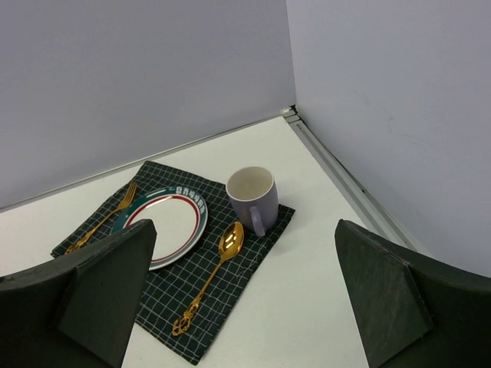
Query: I'm curious how wide the mug @ (251, 187) is. I need it in millimetres.
Result: 75 millimetres
Query: What's the depth to the plate @ (176, 208) in millimetres?
Result: 619 millimetres
Query: What is the maximum extent of the mug @ (251, 187) in millimetres?
Result: 112 millimetres
Query: How far is the mug @ (251, 187) from the spoon @ (232, 238) in millimetres?
Result: 94 millimetres
